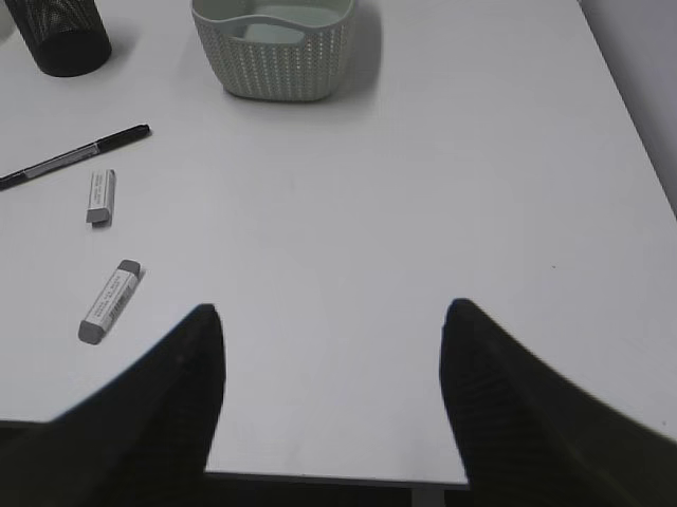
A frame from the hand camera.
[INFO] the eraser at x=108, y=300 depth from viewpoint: 0.377 metres
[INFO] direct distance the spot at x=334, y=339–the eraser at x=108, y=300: 0.166 metres
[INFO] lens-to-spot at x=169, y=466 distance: 0.086 metres
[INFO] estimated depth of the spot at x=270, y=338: 0.370 metres
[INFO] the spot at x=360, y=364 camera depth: 0.360 metres
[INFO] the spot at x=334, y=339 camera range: 0.371 metres
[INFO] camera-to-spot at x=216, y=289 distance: 0.395 metres
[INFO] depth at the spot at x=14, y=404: 0.342 metres
